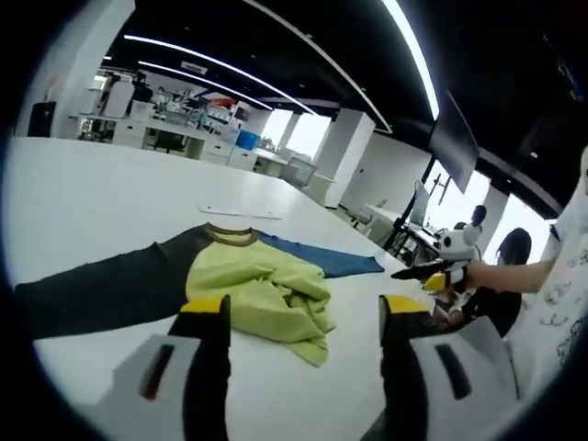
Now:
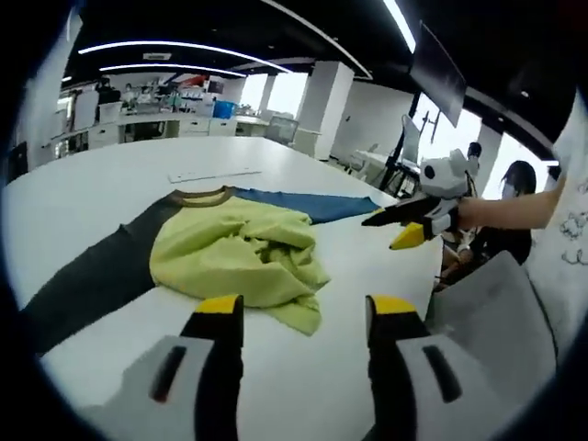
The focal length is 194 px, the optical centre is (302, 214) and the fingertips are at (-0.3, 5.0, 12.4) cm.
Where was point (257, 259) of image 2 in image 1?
[284, 303]
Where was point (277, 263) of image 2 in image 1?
[299, 308]
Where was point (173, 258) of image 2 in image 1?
[208, 289]
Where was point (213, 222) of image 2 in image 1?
[248, 265]
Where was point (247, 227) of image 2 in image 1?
[275, 274]
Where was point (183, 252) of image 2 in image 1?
[218, 285]
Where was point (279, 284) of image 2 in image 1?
[299, 326]
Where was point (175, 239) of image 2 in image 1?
[212, 272]
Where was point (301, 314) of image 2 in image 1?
[312, 350]
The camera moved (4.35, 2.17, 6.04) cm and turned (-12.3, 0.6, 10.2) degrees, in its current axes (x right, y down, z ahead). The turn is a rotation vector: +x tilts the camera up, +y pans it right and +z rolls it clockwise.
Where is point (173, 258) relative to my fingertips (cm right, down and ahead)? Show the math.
Match in image 1: (208, 289)
Lens distortion: too large to triangulate
Depth by eye ≈ 20.8 cm
Right of the camera ≈ -17.0 cm
Down from the camera ≈ 5.7 cm
Offset = (right, down, depth) - fingertips = (-17.0, 5.7, 20.8) - (-0.3, 5.0, 12.4) = (-16.7, 0.7, 8.4) cm
Would the fingertips close on that exact spot? no
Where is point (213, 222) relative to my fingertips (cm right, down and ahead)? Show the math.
Match in image 1: (248, 265)
Lens distortion: too large to triangulate
Depth by eye ≈ 24.8 cm
Right of the camera ≈ -12.3 cm
Down from the camera ≈ 1.1 cm
Offset = (right, down, depth) - fingertips = (-12.3, 1.1, 24.8) - (-0.3, 5.0, 12.4) = (-12.0, -3.9, 12.4) cm
Would the fingertips close on that exact spot? no
